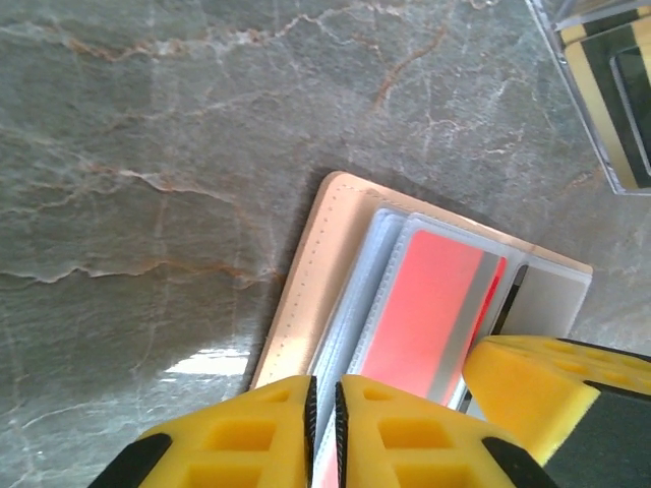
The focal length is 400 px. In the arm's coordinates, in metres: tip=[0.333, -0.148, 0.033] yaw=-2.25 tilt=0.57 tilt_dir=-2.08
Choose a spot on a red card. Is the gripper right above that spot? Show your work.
Red card: at (427, 306)
Where the gripper would land: (287, 351)
Gap right in the picture ≈ 0.049 m
Gap up in the picture ≈ 0.000 m
Picture right, in the arm's axes = (cos(yaw), sin(yaw)) = (cos(-2.25), sin(-2.25)) = (-0.628, -0.778)
Picture up, in the arm's axes = (-sin(yaw), cos(yaw)) = (0.778, -0.628)
Move = gap right × picture right + gap up × picture up = 0.049 × (-0.628, -0.778) + 0.000 × (0.778, -0.628) = (-0.031, -0.038) m
Target = tip + move = (0.333, -0.148) + (-0.031, -0.038) = (0.302, -0.186) m
Distance to move = √((-0.031)² + (-0.038)²) = 0.049 m
Lined up (within 0.02 m)? 0.049 ≥ 0.02, so no
